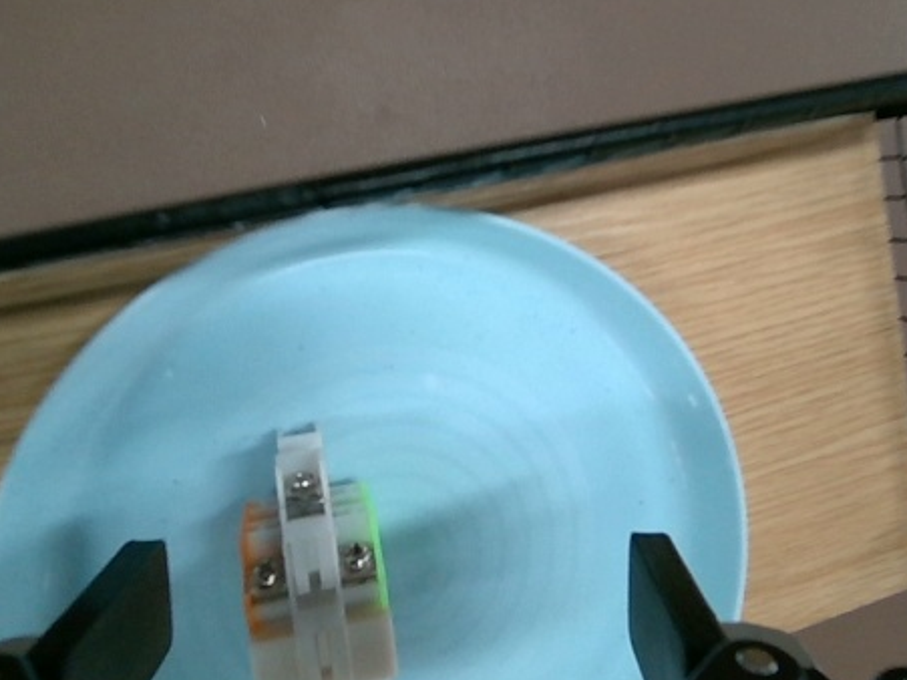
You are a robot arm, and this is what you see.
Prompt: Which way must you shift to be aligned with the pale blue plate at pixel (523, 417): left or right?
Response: Right.

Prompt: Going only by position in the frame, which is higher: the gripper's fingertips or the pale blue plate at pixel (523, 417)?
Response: The pale blue plate at pixel (523, 417).

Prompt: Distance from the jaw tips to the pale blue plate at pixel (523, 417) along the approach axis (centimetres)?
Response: About 4.8 cm.

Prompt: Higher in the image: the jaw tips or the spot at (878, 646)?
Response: The jaw tips.

